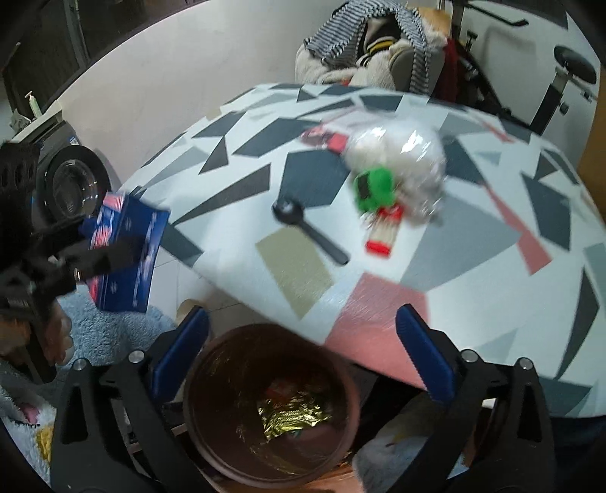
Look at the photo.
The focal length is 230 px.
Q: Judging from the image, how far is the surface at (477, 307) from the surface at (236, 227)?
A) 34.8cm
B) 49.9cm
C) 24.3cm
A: C
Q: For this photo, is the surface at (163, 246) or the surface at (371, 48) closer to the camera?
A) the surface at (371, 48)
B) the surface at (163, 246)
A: B
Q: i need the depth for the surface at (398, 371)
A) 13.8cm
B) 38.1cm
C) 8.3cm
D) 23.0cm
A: A
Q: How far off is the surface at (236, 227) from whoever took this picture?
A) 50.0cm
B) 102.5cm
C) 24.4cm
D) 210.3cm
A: C
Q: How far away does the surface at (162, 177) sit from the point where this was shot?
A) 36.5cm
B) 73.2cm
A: A
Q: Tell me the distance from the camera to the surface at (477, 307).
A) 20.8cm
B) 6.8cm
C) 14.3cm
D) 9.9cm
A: C
